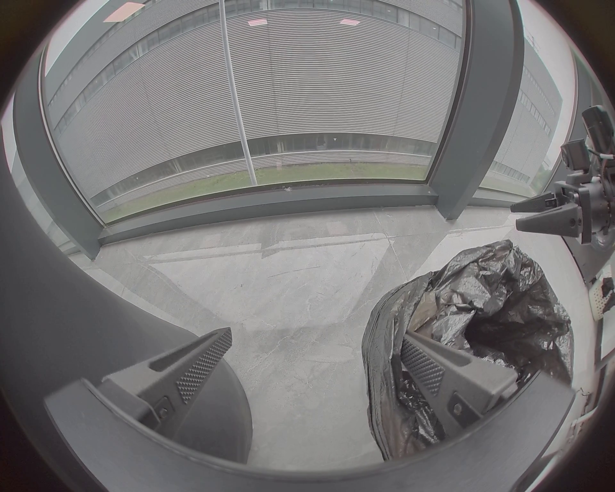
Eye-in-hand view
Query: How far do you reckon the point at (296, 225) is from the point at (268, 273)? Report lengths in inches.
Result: 6 inches
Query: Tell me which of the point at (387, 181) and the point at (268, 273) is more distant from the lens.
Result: the point at (387, 181)
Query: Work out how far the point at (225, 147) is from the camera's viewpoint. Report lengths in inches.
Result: 15 inches
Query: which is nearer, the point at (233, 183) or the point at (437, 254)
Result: the point at (437, 254)
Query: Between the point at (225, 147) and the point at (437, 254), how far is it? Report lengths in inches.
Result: 26 inches
